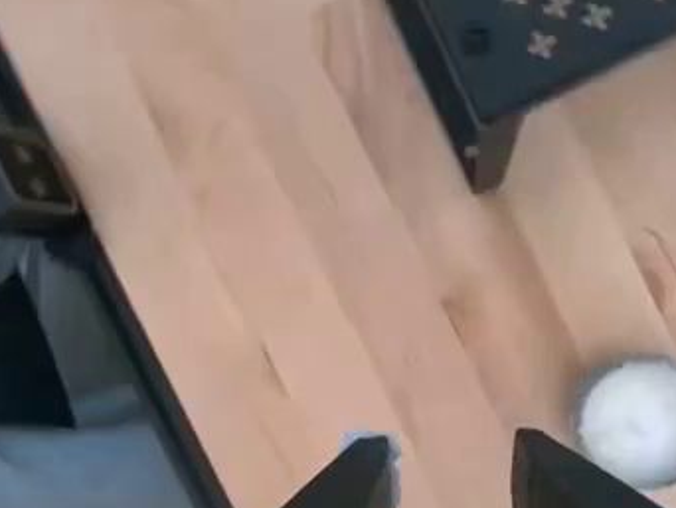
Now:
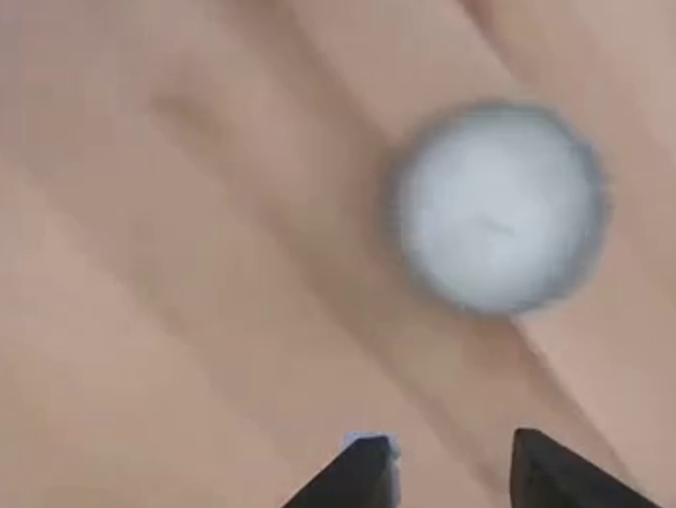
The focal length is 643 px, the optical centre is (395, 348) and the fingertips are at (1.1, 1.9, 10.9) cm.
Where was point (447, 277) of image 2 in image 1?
[599, 455]
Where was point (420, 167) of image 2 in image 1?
[599, 387]
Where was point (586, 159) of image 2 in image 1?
out of view
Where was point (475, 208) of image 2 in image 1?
[626, 416]
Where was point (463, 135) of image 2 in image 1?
[630, 370]
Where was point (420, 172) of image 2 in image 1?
[598, 390]
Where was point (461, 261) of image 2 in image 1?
[610, 447]
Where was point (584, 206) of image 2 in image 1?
out of view
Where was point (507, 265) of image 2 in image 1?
[639, 457]
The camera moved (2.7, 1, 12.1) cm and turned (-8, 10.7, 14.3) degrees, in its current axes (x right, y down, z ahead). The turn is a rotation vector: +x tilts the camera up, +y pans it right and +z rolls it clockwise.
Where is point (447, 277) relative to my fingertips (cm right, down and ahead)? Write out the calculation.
In image 1: (599, 455)
Lens distortion: small
With the camera's turn undone = (599, 455) rotated by (8, -10.7, -14.3) degrees = (481, 326)
Disparity in y = 326 − 277 = 49 px
Pixels from centre = 326 − 348 = -22 px
Depth = (focal length × move down − pixels from centre × move ahead) / disparity = (643 × 1 − (-22) × 12.1) / 49 = (643 − (-266.2)) / 49 = 909.2 / 49 = 18.6 cm
Right of the camera = (x − centre x) × depth / focal length = (447 − 395) × 18.6 / 643 = 1.5 cm
Down from the camera = (y − centre y) × depth / focal length = (277 − 348) × 18.6 / 643 = -2.1 cm
Offset = (right, down, depth) − fingertips = (1.5, -2.1, 18.6) − (1.1, 1.9, 10.9) = (0.4, -4.0, 7.7) cm
Between the fingers? no
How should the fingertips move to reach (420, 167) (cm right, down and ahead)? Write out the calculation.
In image 1: (599, 387)
Lens distortion: small
With the camera's turn undone = (599, 387) rotated by (8, -10.7, -14.3) degrees = (467, 263)
Disparity in y = 263 − 167 = 96 px
Pixels from centre = 263 − 348 = -85 px
Depth = (focal length × move down − pixels from centre × move ahead) / disparity = (643 × 1 − (-85) × 12.1) / 96 = (643 − (-1028.5)) / 96 = 1671.5 / 96 = 17.4 cm
Right of the camera = (x − centre x) × depth / focal length = (420 − 395) × 17.4 / 643 = 0.7 cm
Down from the camera = (y − centre y) × depth / focal length = (167 − 348) × 17.4 / 643 = -4.9 cm
Offset = (right, down, depth) − fingertips = (0.7, -4.9, 17.4) − (1.1, 1.9, 10.9) = (-0.4, -6.8, 6.5) cm
Between the fingers? no
